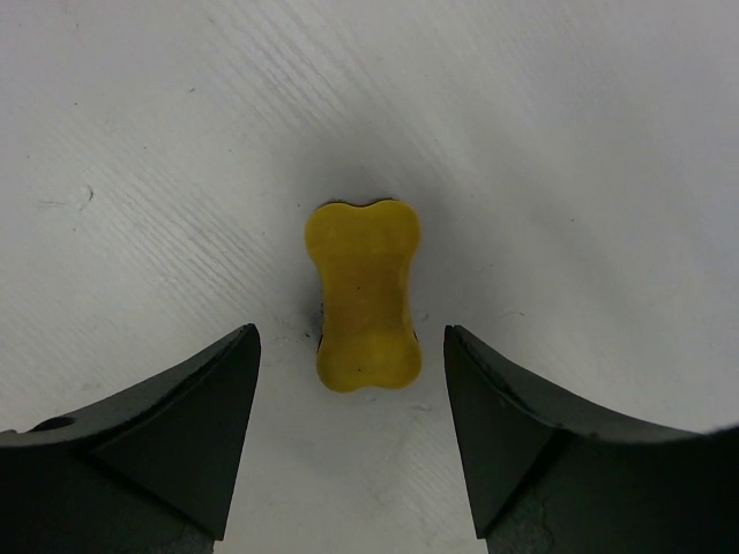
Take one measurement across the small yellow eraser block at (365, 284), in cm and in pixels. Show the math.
True size ≈ 6.6 cm
Edges: (361, 207), (372, 384)
Size in pixels = √((372 − 361)² + (384 − 207)²) = 177 px
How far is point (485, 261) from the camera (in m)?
0.179
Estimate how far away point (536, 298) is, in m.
0.185
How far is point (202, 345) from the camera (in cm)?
18.4
